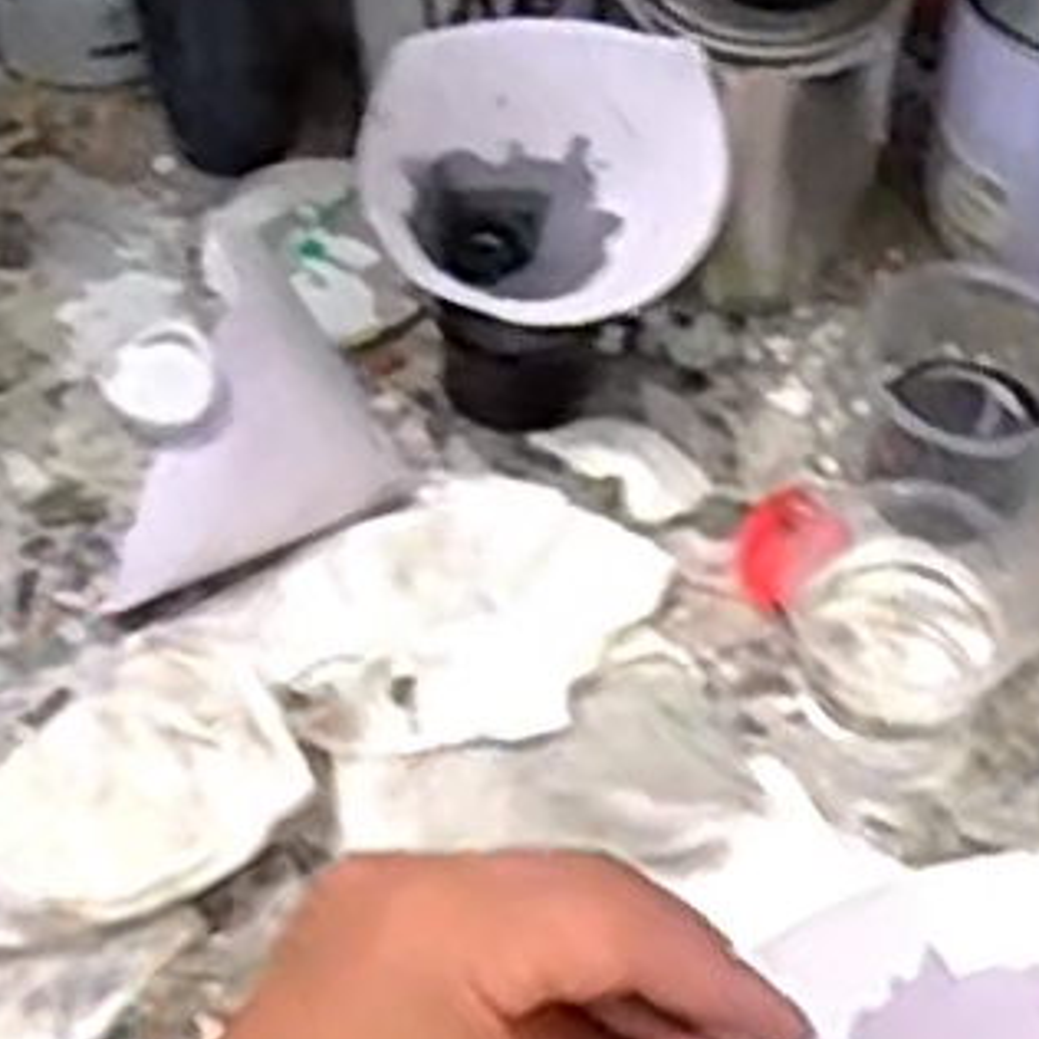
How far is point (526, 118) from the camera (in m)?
0.668
